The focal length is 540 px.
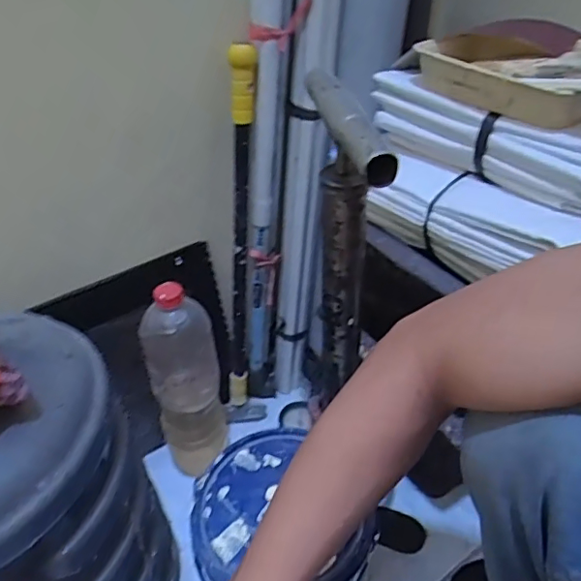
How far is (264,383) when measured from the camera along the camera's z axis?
2.854ft

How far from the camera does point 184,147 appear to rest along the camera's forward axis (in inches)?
25.64

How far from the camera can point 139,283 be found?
0.696 metres

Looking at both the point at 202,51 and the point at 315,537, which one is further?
the point at 202,51

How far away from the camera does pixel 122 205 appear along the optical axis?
27.13 inches

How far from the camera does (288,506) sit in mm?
349

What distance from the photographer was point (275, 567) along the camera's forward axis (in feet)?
1.130

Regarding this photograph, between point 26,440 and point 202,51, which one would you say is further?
point 202,51

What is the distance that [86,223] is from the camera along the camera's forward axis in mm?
695

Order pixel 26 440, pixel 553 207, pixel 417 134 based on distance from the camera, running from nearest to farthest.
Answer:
pixel 26 440 < pixel 553 207 < pixel 417 134

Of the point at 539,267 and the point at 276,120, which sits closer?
the point at 539,267

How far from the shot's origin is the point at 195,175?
66.6 cm

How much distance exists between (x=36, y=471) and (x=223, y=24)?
18.10 inches

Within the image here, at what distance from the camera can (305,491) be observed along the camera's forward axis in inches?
13.50

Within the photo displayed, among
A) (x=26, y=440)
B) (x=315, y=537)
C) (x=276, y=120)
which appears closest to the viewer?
(x=315, y=537)

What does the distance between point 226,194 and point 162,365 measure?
0.227 meters

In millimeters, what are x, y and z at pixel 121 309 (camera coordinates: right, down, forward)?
(-217, 24, 698)

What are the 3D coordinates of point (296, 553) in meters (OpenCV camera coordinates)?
(0.004, 0.165, 0.342)

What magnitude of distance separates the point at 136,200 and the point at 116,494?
14.15 inches

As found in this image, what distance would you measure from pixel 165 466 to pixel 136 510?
284 mm

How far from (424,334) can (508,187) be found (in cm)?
22.1

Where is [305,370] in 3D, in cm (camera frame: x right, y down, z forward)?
(2.5, 13.1, 89.3)
